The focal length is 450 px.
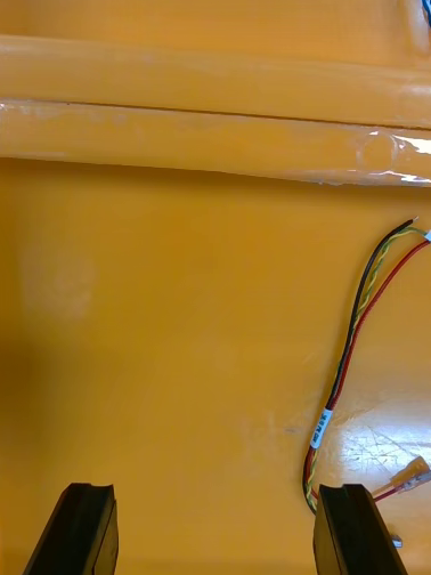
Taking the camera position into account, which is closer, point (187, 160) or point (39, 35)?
point (187, 160)

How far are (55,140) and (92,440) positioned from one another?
165mm

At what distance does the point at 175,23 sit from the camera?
168 millimetres

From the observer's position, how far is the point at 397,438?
0.236 m

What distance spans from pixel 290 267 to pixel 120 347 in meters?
0.088

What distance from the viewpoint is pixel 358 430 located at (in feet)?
0.766

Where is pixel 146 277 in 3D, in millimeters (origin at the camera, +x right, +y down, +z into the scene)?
(-31, -4, 204)

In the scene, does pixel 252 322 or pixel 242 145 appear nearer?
pixel 242 145

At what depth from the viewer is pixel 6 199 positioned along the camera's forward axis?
0.191m

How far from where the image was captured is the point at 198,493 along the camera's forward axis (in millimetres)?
247

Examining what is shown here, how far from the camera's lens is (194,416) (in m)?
0.230

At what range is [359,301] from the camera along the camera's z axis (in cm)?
20.9

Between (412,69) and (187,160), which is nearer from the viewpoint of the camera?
(187,160)

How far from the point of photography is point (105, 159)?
0.123 meters

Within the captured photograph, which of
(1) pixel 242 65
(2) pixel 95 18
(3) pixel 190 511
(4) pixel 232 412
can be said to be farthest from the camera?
(3) pixel 190 511

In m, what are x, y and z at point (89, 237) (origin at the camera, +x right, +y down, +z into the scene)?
(-0.055, -0.022, 0.197)

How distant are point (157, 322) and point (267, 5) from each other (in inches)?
5.46

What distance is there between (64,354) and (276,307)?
104 mm

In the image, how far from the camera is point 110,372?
220 mm

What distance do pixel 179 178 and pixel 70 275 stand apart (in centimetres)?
6.6

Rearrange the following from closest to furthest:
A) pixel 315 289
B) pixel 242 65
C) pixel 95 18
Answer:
1. pixel 242 65
2. pixel 95 18
3. pixel 315 289

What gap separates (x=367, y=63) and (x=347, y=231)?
0.068 meters

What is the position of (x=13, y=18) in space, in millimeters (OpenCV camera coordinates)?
(-77, -102, 167)
